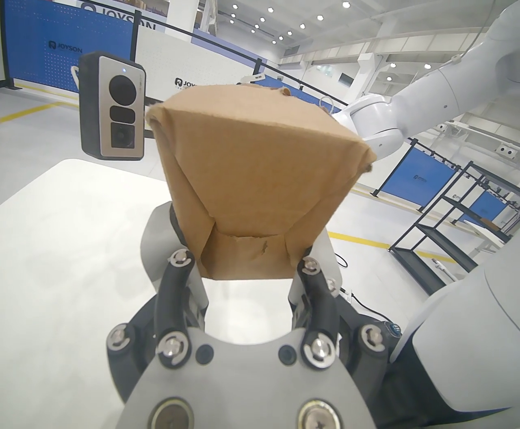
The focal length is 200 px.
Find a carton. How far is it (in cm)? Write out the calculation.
Location: (251, 175)
Endpoints: (147, 112), (319, 232)
Span in pixels = √((319 − 147)² + (232 − 112)²) = 210 px
Actual span ≈ 8.7 cm
Depth = focal length × actual span / span in pixels = 200 × 8.7 / 210 = 8.3 cm
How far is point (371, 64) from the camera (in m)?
4.042
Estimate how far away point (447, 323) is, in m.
0.294
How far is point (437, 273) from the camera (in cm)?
200.2
